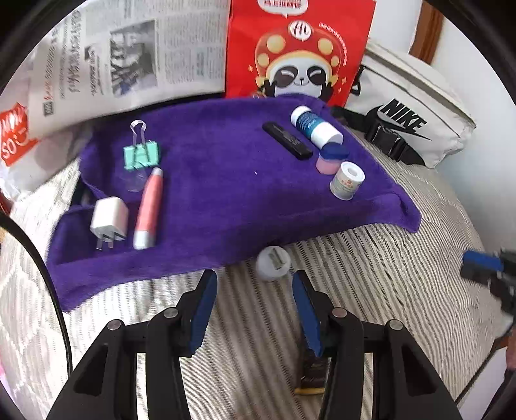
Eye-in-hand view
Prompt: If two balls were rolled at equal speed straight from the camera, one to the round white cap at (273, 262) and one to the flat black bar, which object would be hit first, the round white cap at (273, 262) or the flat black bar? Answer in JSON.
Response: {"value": "the round white cap"}

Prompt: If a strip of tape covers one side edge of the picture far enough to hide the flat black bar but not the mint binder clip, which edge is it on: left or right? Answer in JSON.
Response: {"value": "right"}

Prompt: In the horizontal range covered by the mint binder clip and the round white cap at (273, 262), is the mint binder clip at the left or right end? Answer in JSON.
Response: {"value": "left"}

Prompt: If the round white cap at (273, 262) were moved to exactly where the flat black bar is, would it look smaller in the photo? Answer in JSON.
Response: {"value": "yes"}

